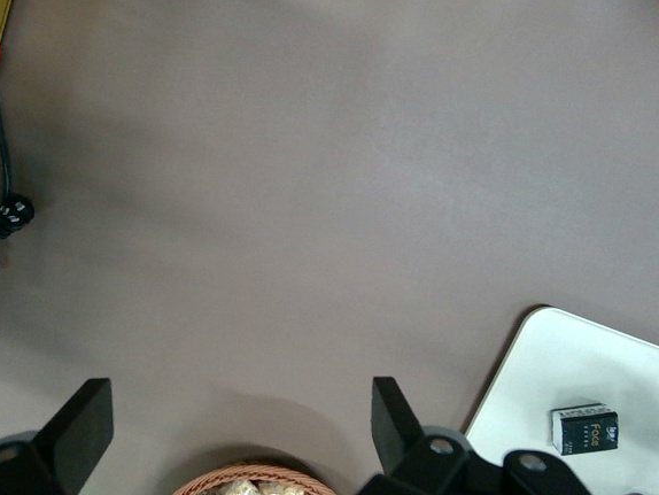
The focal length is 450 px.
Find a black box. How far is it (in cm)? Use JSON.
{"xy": [586, 427], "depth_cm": 52.9}
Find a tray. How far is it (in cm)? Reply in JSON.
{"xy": [550, 363], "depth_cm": 54.0}
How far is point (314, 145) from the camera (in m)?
0.51
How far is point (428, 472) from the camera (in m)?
0.09
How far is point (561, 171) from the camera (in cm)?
50.5
